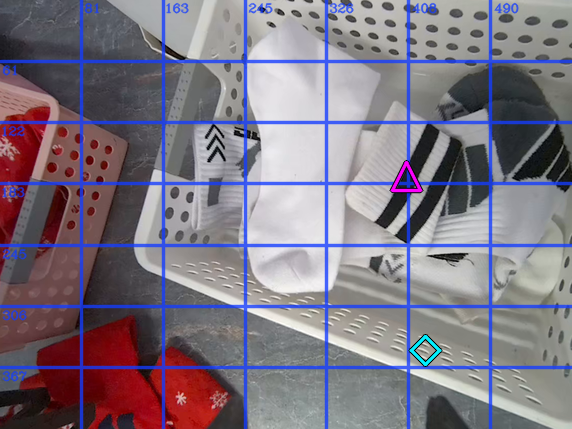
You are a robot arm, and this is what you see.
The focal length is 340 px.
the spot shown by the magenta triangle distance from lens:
21 centimeters
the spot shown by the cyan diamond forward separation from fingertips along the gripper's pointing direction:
10 centimeters
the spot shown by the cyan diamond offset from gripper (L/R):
right: 6 centimeters
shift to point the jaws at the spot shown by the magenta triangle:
right: 4 centimeters; up: 2 centimeters
